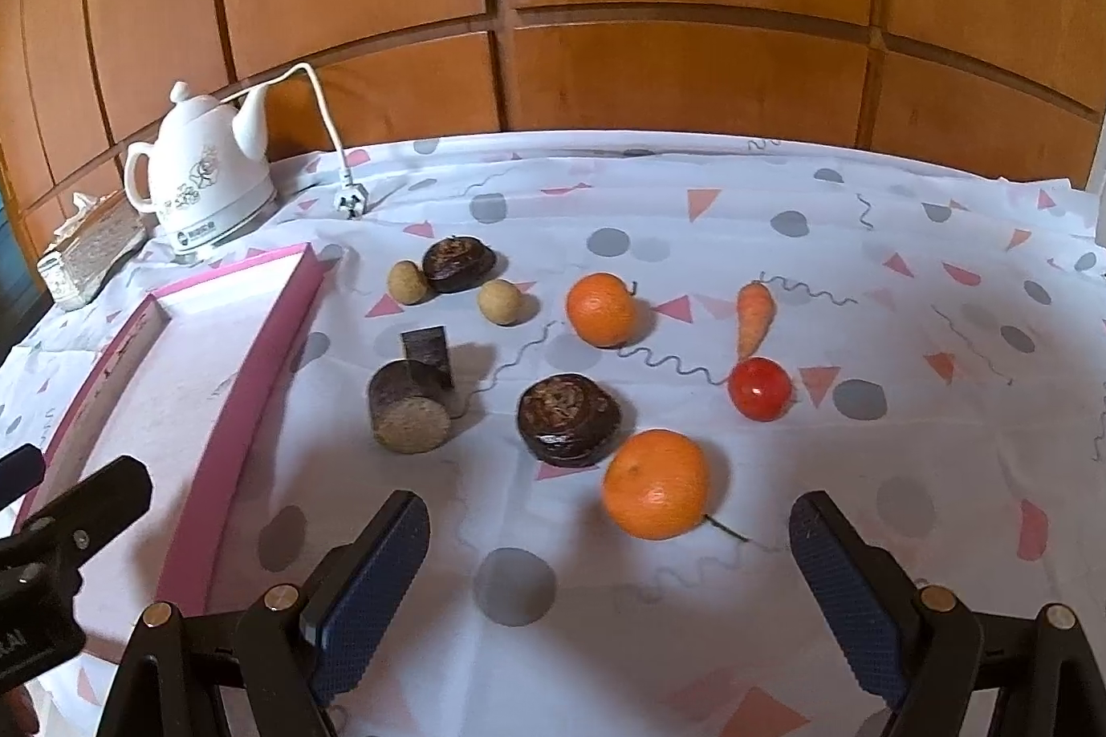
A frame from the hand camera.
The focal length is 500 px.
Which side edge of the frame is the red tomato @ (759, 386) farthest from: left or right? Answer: Left.
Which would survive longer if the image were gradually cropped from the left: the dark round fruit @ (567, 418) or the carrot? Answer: The carrot.
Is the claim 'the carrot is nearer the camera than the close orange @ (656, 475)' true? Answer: No.
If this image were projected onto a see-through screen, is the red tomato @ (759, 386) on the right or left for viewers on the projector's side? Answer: Right.
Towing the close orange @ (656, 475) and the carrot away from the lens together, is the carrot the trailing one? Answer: No.
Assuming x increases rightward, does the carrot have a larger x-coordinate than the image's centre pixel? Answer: Yes.
